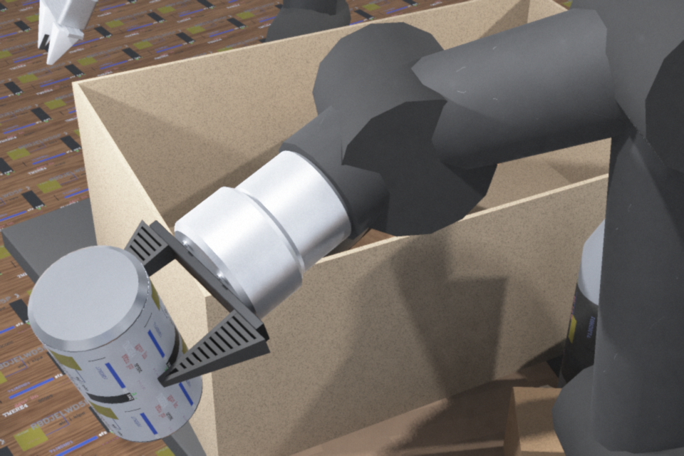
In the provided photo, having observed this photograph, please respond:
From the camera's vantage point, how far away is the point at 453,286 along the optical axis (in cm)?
95.4

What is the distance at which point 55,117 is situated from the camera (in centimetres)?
333.4

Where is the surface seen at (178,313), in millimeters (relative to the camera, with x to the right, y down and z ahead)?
(-147, 77, 928)

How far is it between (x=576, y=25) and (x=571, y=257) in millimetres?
490

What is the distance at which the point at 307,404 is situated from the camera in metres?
0.949

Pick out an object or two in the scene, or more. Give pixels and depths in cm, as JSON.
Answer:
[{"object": "can", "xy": [114, 341], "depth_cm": 53.4}]

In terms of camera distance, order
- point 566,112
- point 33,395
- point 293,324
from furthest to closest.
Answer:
point 33,395
point 293,324
point 566,112

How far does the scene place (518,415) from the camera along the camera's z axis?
3.001 ft

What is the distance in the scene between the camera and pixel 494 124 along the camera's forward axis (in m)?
0.583

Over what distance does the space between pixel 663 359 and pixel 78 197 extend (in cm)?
253.3

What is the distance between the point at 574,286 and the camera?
1.041 meters

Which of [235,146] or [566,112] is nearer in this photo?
[566,112]

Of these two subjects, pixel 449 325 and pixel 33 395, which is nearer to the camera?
pixel 449 325

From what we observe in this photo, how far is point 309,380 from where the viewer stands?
0.933m

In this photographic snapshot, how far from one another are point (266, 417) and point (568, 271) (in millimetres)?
331

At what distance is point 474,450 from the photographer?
985 mm

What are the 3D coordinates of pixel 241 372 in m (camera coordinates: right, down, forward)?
(-0.086, 0.124, 0.888)

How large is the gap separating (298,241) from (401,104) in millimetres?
99
